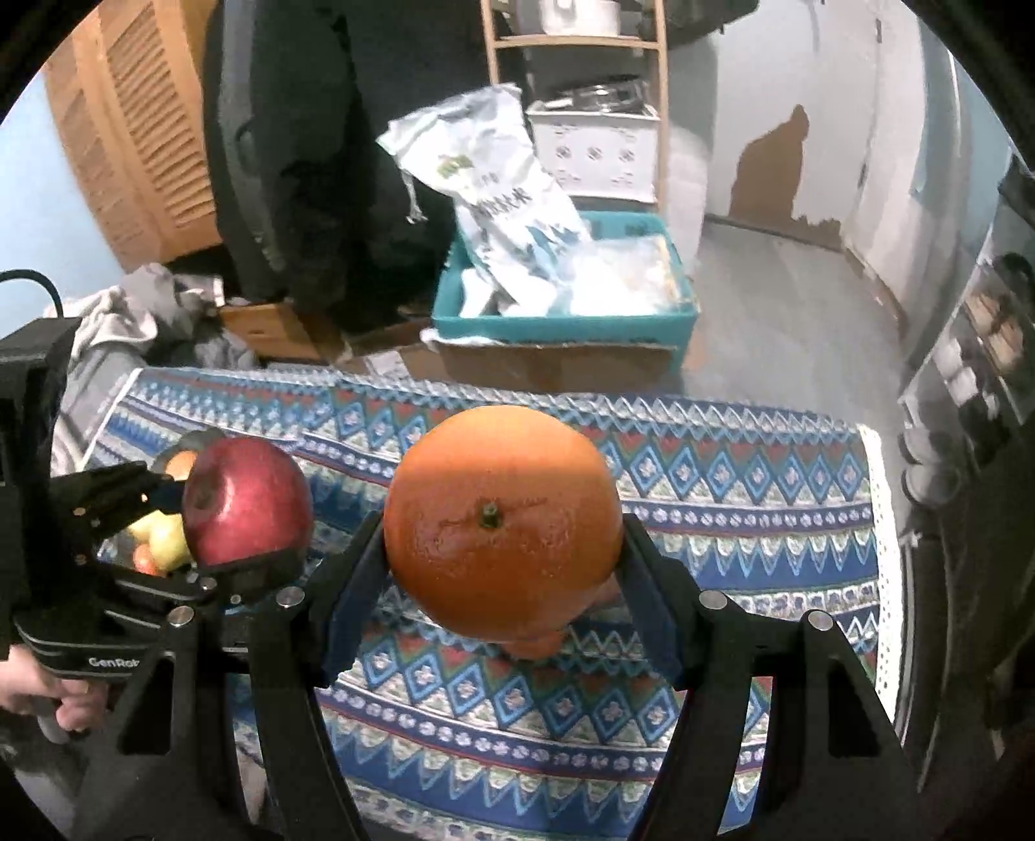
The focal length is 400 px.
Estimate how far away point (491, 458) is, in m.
0.094
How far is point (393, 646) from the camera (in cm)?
27.0
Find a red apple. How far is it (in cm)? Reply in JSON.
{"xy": [246, 491], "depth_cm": 13.8}
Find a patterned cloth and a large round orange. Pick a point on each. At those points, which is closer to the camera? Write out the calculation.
Patterned cloth: at (458, 740), depth ~ 21.8 cm
Large round orange: at (501, 509), depth ~ 8.8 cm
Compare the depths: 8.8 < 21.8
Closer: large round orange
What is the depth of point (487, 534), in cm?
8.7
